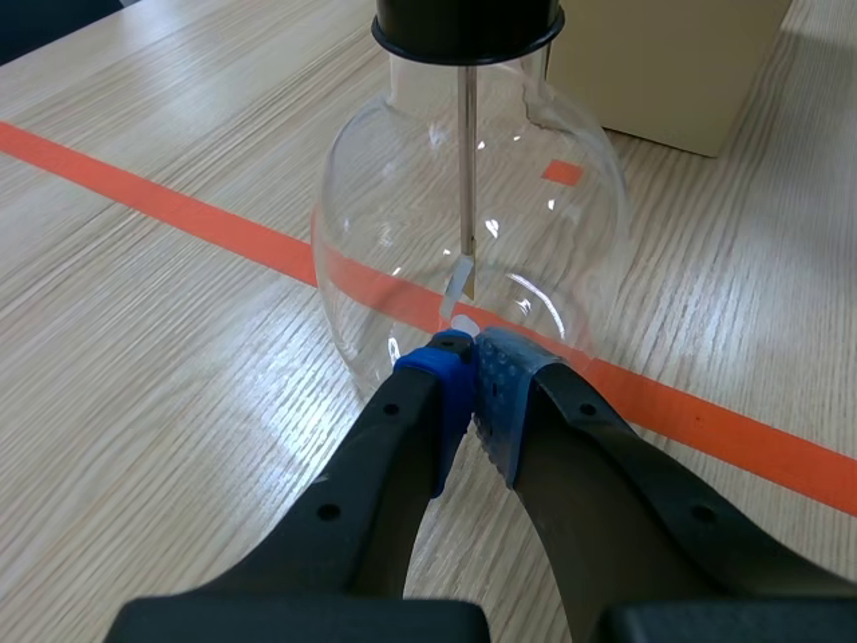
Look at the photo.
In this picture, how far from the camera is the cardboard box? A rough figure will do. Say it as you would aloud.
Twenty-five centimetres
